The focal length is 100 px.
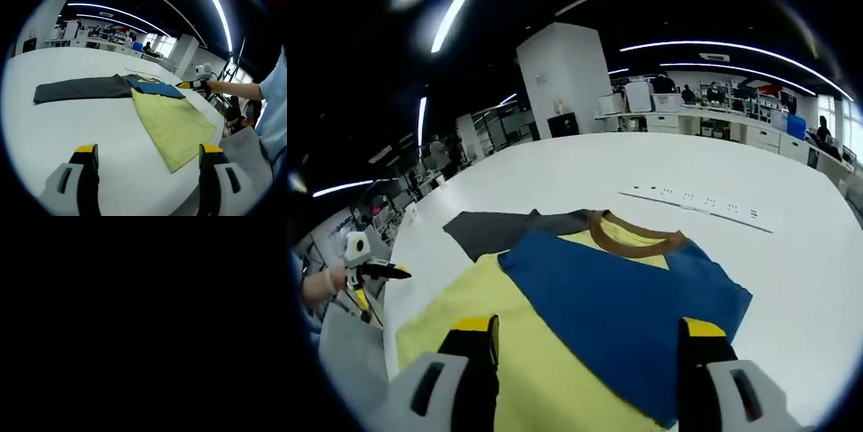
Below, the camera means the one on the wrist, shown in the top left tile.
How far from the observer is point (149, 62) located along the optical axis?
1.064 meters

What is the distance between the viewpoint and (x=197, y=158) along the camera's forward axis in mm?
187

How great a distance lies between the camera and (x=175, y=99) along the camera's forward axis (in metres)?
0.410

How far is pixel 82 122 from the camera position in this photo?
0.149m

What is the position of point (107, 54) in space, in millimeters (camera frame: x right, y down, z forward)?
(-353, -450, 689)

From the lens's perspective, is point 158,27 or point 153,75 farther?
point 158,27

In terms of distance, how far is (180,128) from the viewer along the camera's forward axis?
25.7cm

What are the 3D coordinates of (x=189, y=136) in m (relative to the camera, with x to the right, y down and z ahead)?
(0.120, 0.088, 0.246)

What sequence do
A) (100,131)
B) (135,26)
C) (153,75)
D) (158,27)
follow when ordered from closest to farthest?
(100,131)
(153,75)
(158,27)
(135,26)

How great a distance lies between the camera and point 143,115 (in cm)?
24.1

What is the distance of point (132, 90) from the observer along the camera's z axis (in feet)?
1.015

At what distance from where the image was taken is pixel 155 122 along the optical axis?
0.238 m

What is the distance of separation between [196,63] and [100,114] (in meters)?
5.513

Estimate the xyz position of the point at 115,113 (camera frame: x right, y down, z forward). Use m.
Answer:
(-0.076, 0.018, 0.208)

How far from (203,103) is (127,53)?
2198 mm

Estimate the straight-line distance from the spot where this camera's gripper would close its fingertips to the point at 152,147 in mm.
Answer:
62

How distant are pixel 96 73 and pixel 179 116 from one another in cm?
35.8

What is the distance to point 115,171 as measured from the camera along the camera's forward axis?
0.363ft

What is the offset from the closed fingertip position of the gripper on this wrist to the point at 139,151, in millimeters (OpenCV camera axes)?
(-13, 32, 33)

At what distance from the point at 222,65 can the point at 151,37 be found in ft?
17.235

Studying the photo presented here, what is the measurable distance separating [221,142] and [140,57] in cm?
264.9

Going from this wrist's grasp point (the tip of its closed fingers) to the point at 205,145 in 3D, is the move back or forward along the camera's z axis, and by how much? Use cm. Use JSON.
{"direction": "back", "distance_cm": 3.4}

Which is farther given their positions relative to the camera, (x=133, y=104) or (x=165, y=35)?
(x=165, y=35)

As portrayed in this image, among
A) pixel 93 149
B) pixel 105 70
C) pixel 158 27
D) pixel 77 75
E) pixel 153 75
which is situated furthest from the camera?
pixel 158 27

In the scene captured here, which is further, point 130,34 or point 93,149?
point 130,34

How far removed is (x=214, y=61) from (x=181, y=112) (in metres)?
5.264

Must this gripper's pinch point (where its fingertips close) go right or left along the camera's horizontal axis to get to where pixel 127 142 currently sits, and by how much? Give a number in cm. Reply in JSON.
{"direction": "left", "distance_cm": 3.4}
